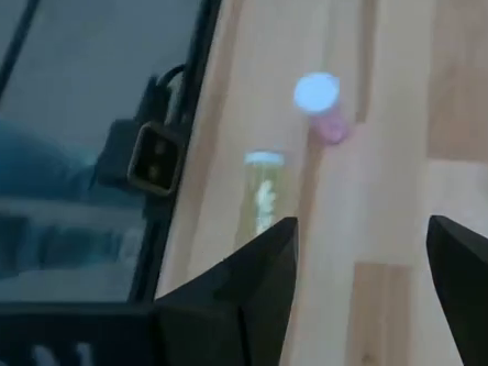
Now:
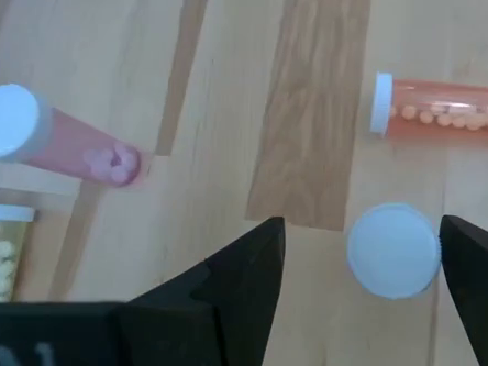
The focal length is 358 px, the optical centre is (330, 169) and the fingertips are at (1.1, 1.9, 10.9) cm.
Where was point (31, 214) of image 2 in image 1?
[284, 162]
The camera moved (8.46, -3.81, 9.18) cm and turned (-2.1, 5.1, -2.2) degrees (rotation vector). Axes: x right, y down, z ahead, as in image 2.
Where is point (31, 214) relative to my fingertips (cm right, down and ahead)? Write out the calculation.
In image 1: (284, 162)
Lens distortion: small
Corrected for the turn = (284, 162) rotated by (2.1, -5.1, 2.2) degrees = (252, 146)
Parallax in x = 252 - 31 = 221 px
Pixels from centre = 252 - 330 = -78 px
Depth = (focal length × move right - pixels from centre × move ahead) / parallax = (358 × 8.46 - (-78) × 9.18) / 221 = (3028.68 - (-716.04)) / 221 = 3744.72 / 221 = 16.9 cm
Right of the camera ≈ -14.4 cm
Down from the camera ≈ 2.2 cm
From the fingertips = (right, down, depth) - fingertips = (-14.4, 2.2, 16.9) - (1.1, 1.9, 10.9) = (-15.5, 0.3, 6.0) cm
Would closing now pinch that exact spot? no
